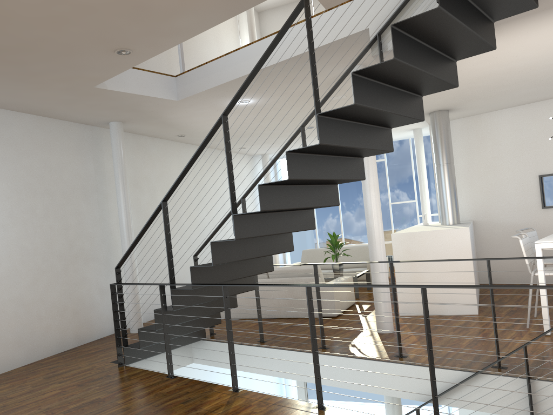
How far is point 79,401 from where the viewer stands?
329cm

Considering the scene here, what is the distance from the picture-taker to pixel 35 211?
4718mm

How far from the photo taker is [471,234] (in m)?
5.12

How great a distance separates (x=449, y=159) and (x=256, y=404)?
12.9 ft

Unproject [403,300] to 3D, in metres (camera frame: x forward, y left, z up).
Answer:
(4.89, -1.30, -0.82)

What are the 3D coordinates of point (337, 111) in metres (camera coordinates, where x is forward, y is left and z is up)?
(2.64, -0.33, 0.60)

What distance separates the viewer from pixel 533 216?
231 inches

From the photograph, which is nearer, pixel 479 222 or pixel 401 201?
pixel 479 222

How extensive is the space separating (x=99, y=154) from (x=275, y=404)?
3880 millimetres

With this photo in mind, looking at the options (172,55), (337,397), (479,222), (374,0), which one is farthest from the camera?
(172,55)

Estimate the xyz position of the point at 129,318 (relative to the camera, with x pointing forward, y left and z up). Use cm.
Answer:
(544, 167, -111)

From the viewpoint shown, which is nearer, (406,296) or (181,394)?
(181,394)

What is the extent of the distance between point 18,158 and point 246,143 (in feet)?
12.5

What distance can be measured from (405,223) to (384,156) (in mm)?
1371

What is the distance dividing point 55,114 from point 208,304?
2548 millimetres

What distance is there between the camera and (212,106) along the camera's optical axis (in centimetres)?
521

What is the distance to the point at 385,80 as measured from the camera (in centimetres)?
274

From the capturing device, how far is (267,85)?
15.2ft

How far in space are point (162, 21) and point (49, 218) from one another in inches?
108

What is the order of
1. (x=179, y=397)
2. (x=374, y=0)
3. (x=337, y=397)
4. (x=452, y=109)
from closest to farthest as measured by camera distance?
(x=179, y=397) → (x=374, y=0) → (x=337, y=397) → (x=452, y=109)

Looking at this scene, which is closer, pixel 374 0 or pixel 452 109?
pixel 374 0

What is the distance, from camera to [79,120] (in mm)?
5223

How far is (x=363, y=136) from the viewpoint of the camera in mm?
3061
